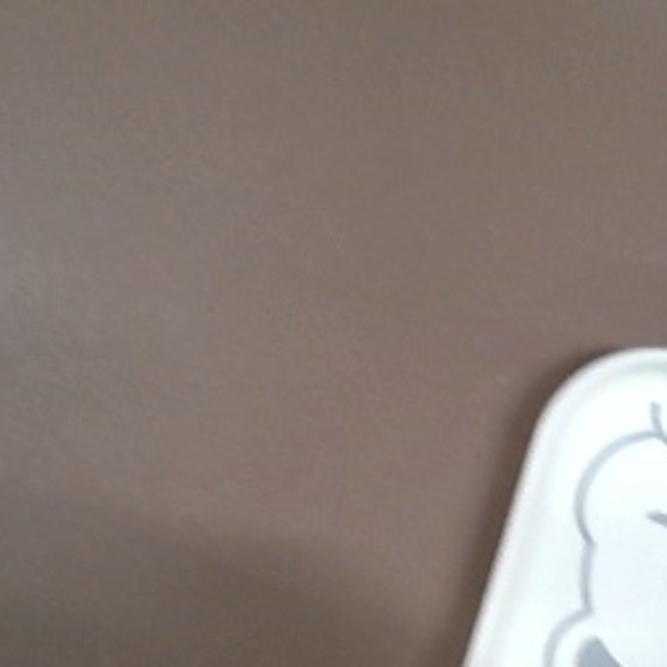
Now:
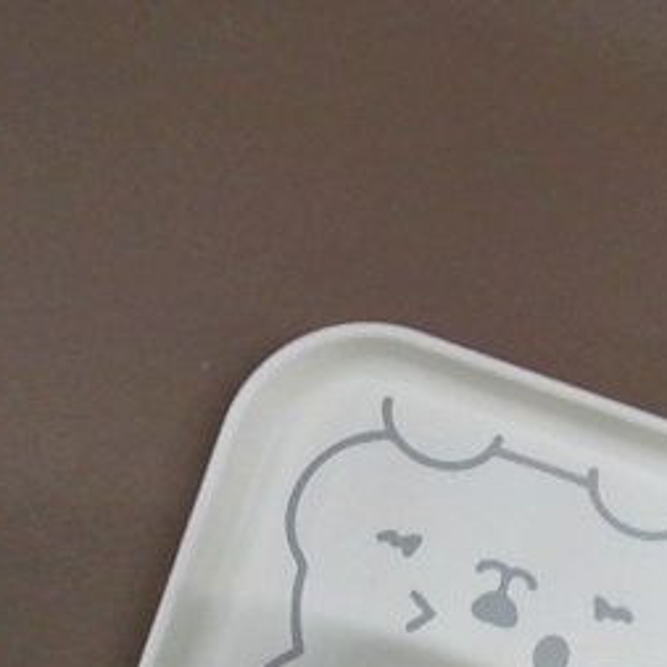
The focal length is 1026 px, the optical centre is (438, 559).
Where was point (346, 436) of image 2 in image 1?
[622, 435]
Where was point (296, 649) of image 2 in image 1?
[587, 609]
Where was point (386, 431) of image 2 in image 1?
[654, 430]
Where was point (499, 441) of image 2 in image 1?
out of view
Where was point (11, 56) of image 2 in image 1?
[326, 113]
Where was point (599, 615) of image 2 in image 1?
out of view
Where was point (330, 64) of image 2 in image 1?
[598, 106]
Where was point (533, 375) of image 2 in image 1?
out of view
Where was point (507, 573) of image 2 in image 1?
out of view
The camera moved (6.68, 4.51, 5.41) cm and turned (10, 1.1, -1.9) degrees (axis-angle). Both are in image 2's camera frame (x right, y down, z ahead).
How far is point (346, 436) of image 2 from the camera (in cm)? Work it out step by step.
In image 1: (622, 435)
Lens distortion: small
With the camera's turn undone = (622, 435) rotated by (-10, -1.1, 1.9) degrees = (602, 621)
Parallax in x = 602 - 346 = 256 px
Pixels from centre = 602 - 438 = 164 px
Depth = (focal length · move right - pixels from centre · move ahead) / parallax = (1026 · 6.68 - 164 · 5.41) / 256 = (6853.68 - 887.24) / 256 = 5966.44 / 256 = 23.3 cm
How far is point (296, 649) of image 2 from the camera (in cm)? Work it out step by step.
In image 1: (587, 609)
Lens distortion: small
With the camera's turn undone = (587, 609) rotated by (-10, -1.1, 1.9) degrees = (566, 796)
Parallax in x = 566 - 296 = 270 px
Pixels from centre = 566 - 438 = 128 px
Depth = (focal length · move right - pixels from centre · move ahead) / parallax = (1026 · 6.68 - 128 · 5.41) / 270 = (6853.68 - 692.48) / 270 = 6161.2 / 270 = 22.8 cm
